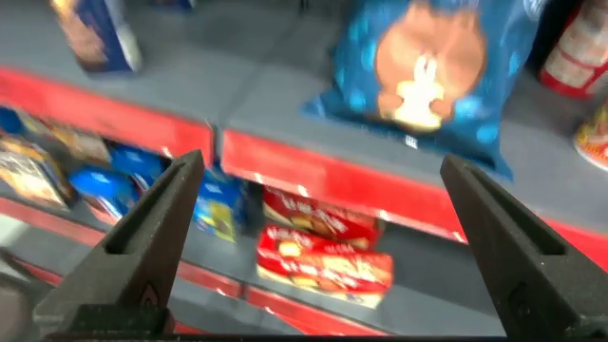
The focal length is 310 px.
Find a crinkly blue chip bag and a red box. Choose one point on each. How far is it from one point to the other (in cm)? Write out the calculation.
Crinkly blue chip bag: pixel (431, 53), depth ≈ 25.5 cm
Red box: pixel (309, 261), depth ≈ 53.4 cm
Offset across the image ≈ 27.0 cm
Depth offset = 53.4 − 25.5 = 27.9 cm
Total distance = √(offset across the image² + depth offset²) = √(27.0² + 27.9²) = 38.8 cm
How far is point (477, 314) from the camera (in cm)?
61.6
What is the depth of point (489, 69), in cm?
24.9
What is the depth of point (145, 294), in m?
0.07
